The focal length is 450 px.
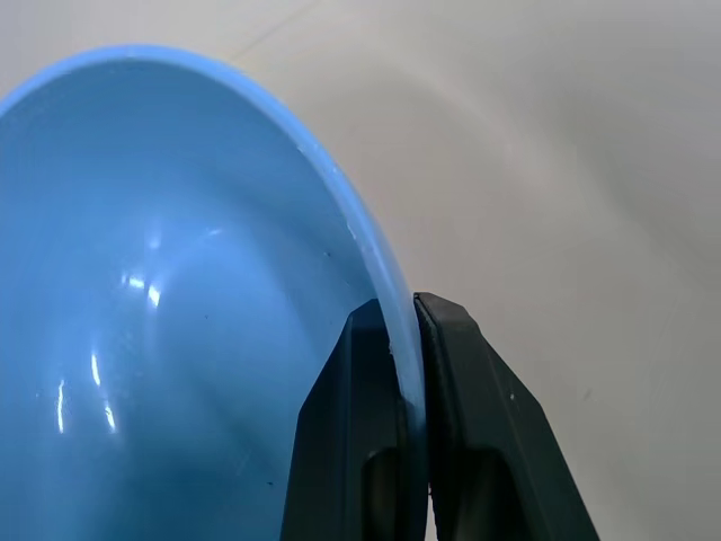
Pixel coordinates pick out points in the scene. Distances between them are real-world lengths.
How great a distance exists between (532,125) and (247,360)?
0.144 m

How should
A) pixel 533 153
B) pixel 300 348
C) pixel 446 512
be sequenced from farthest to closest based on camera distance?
1. pixel 533 153
2. pixel 300 348
3. pixel 446 512

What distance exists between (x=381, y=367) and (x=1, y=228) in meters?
0.130

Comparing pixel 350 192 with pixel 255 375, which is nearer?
pixel 350 192

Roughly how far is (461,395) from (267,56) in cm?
25.5

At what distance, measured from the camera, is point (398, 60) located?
0.728 feet

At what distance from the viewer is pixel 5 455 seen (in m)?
0.139

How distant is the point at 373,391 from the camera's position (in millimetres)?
63

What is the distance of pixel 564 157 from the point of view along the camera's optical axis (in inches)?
6.69

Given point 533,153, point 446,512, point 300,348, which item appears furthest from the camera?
point 533,153

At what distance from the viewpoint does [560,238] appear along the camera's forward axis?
156mm

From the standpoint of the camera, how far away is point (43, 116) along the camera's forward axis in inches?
3.98

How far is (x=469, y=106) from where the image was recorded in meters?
0.195

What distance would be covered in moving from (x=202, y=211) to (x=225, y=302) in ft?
0.091

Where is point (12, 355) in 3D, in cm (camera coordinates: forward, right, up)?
(14.3, -11.3, -2.7)

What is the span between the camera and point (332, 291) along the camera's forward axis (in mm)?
114

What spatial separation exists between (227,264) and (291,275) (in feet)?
0.075

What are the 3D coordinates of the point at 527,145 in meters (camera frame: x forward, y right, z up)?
(0.177, 0.067, 0.051)

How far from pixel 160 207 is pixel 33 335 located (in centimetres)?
6.4

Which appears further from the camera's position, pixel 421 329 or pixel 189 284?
pixel 189 284

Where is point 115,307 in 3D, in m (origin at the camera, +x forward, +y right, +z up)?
(0.147, -0.082, -0.012)

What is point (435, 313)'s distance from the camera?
0.074 m

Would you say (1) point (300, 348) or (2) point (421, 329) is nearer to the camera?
(2) point (421, 329)
